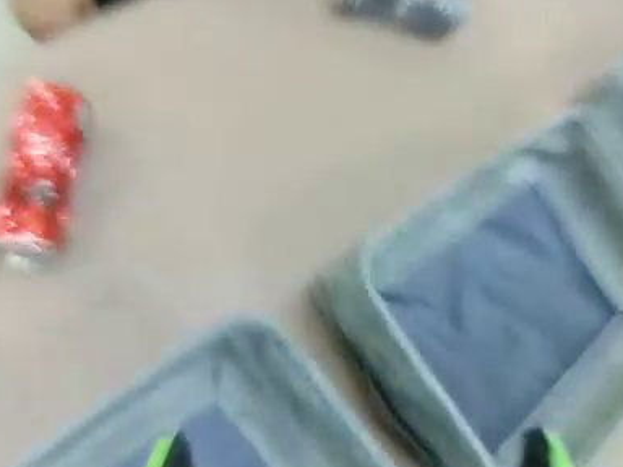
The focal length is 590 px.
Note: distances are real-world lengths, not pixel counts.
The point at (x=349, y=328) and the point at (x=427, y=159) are 187 mm apart.
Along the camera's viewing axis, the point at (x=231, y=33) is 490 mm out.
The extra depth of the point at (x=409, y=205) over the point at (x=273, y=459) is 109 mm.
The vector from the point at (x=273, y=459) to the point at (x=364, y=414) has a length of 75 mm.
